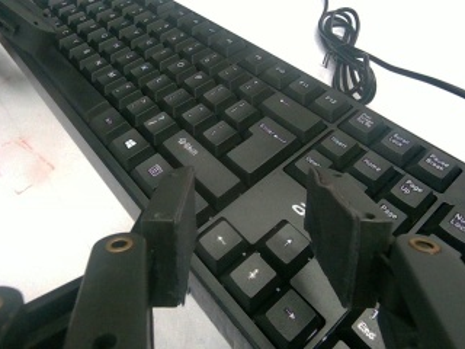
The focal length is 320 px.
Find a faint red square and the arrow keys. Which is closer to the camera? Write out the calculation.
Faint red square: at (16, 165), depth ≈ 18.4 cm
Arrow keys: at (257, 262), depth ≈ 12.2 cm
Comparison: 12.2 < 18.4
Answer: arrow keys
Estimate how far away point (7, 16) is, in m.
0.211
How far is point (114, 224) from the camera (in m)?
0.157
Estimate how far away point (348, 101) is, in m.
0.175
